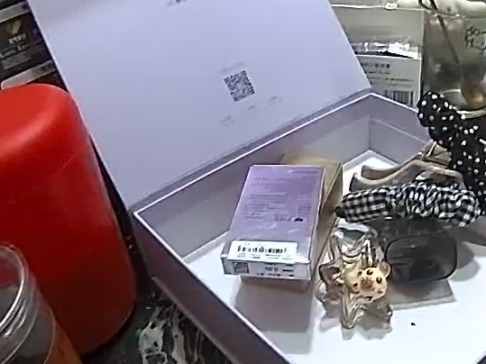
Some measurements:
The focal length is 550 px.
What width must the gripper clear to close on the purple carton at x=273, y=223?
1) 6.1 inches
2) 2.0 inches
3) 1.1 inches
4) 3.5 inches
2)
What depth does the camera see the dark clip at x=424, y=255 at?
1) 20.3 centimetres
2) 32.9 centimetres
2)
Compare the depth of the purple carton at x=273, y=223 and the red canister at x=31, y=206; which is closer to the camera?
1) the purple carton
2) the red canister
2)
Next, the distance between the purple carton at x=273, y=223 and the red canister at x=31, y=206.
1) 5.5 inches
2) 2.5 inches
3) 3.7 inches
1)
